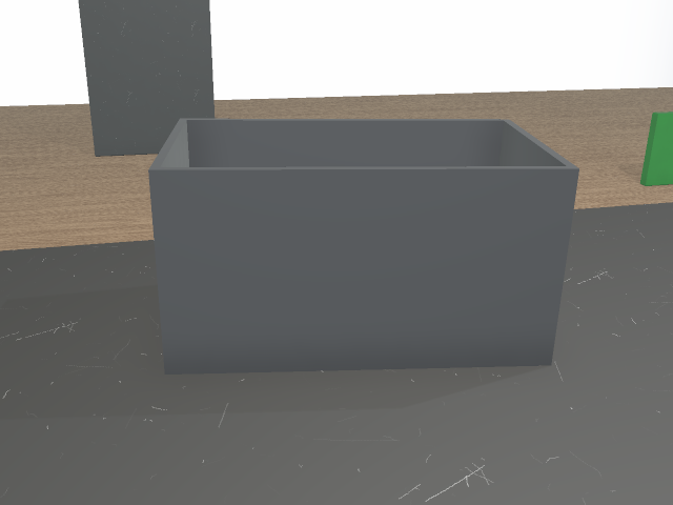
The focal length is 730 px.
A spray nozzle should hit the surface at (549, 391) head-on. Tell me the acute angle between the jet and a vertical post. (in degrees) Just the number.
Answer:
0
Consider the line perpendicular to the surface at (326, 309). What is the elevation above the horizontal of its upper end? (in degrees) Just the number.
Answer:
0
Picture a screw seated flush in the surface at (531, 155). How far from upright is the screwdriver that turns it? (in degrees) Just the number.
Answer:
90
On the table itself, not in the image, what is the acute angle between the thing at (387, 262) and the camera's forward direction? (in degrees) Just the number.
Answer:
85
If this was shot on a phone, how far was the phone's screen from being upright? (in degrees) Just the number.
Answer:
22
